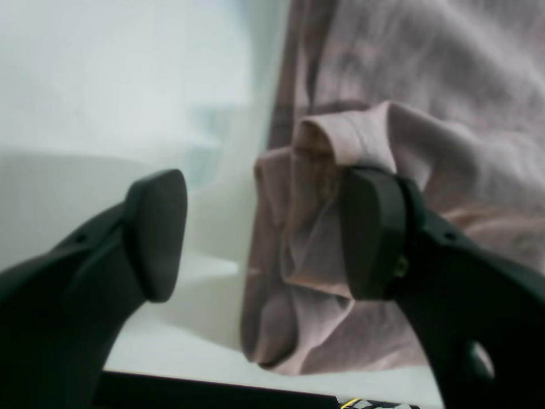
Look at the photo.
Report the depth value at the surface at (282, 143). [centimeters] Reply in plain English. Maybe 12.5cm.
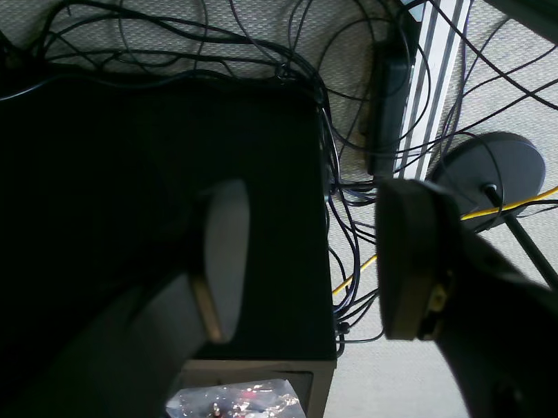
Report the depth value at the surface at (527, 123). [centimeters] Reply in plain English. Maybe 66.4cm.
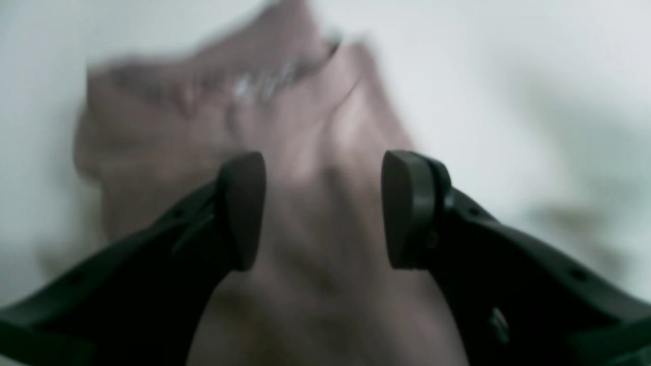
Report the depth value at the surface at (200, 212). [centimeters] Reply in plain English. Maybe 8.2cm.
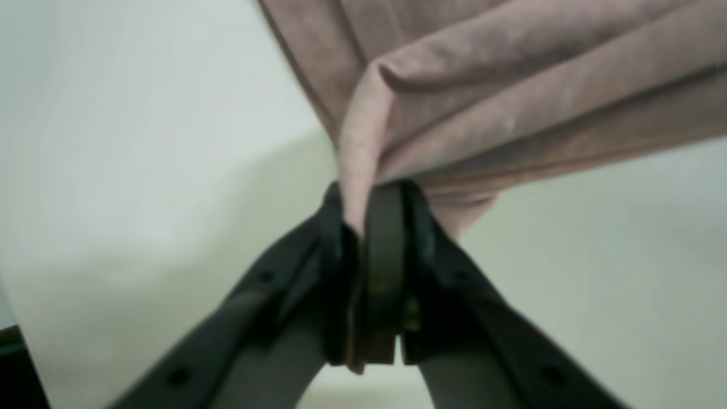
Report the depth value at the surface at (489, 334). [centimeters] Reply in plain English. Maybe 6.8cm.
